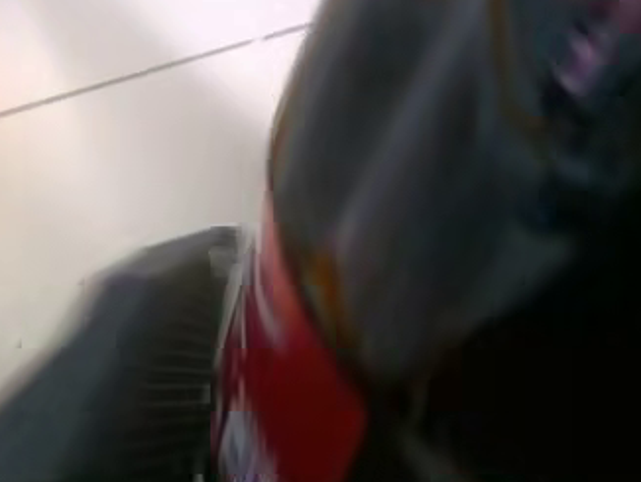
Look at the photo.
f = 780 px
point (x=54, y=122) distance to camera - 19.0 centimeters
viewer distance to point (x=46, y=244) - 17.0 centimeters
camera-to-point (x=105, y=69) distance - 20.1 centimeters
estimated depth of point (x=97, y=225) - 17.4 centimeters
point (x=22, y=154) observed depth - 18.4 centimeters
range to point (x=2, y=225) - 17.2 centimeters
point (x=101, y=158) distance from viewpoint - 18.5 centimeters
